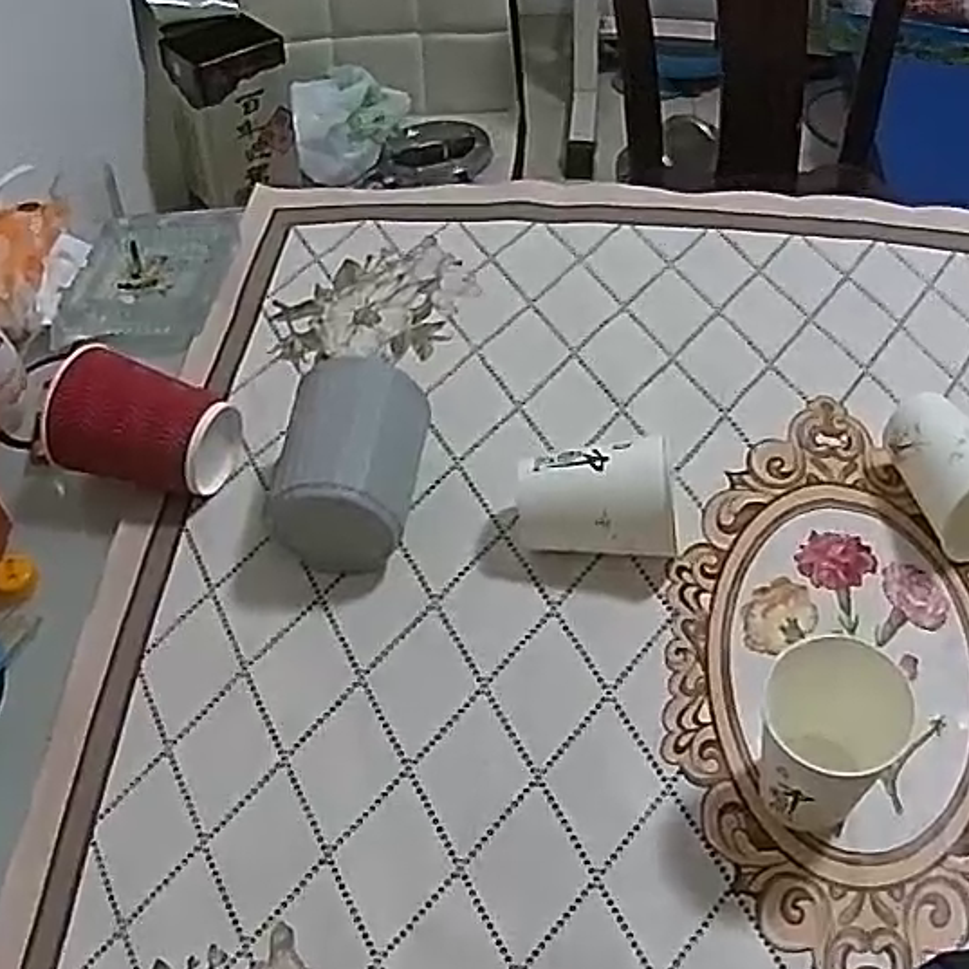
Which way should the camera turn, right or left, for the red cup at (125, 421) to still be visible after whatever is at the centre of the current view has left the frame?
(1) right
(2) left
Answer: (2)
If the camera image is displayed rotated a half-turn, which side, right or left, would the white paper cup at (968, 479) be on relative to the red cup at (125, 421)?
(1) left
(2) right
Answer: (1)
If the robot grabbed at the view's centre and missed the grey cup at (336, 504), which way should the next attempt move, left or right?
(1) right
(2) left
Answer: (2)
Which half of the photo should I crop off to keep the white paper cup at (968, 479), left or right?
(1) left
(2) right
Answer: (1)
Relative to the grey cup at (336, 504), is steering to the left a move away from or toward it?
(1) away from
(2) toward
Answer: (2)
